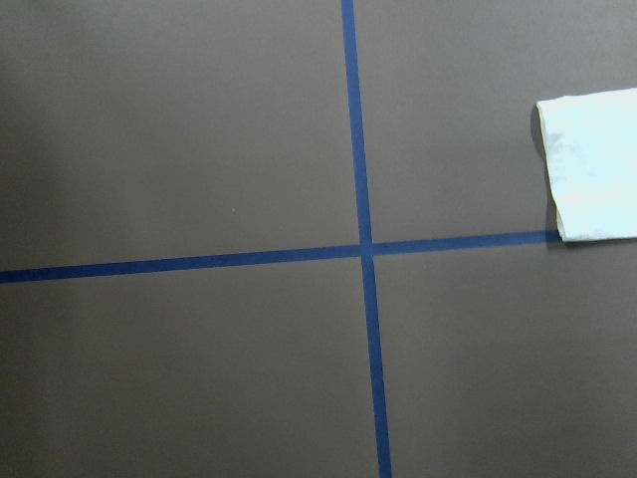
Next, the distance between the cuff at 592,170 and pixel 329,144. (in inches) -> Approximately 8.3in.
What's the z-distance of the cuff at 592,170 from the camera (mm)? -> Looks like 370mm.
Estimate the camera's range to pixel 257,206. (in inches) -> Looks like 14.8in.
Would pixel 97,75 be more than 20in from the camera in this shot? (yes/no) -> No
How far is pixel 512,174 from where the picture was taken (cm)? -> That's 37.3cm.
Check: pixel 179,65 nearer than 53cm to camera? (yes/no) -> Yes
